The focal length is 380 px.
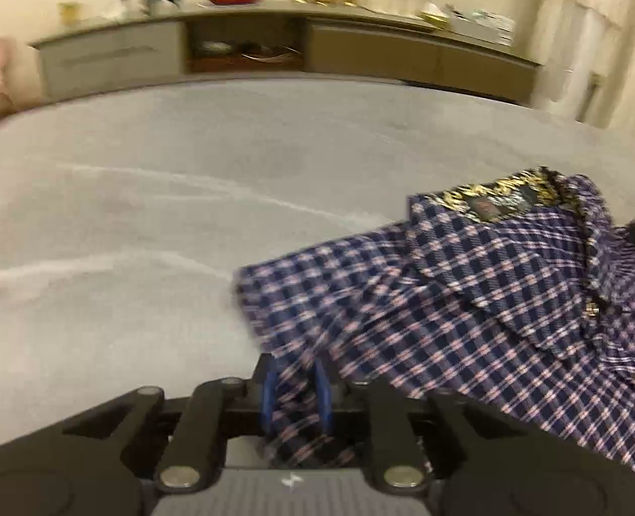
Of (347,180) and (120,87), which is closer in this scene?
(347,180)

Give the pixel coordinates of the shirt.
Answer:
[492, 300]

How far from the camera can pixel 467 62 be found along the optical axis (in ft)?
4.899

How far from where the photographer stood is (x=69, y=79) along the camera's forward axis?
47.70 inches

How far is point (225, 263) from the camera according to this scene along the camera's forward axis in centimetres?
22.3

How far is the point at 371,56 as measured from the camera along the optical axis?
1.430m

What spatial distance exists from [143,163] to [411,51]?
1517 mm

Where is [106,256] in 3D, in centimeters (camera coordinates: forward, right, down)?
(21.5, -13.6, -0.2)

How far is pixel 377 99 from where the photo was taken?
0.455m

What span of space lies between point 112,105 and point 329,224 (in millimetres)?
342

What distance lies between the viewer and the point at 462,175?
341 millimetres

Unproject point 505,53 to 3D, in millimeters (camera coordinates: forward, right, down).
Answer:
(1486, 946, -1016)

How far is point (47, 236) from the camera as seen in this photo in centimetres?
22.2

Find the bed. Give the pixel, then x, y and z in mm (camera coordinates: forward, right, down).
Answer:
[88, 238], at (225, -158, -15)

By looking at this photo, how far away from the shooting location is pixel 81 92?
49.96 inches

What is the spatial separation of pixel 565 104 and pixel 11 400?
230.9 centimetres

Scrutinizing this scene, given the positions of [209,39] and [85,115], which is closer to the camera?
[85,115]

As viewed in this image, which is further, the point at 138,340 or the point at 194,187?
the point at 194,187

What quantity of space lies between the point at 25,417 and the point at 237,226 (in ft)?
0.585
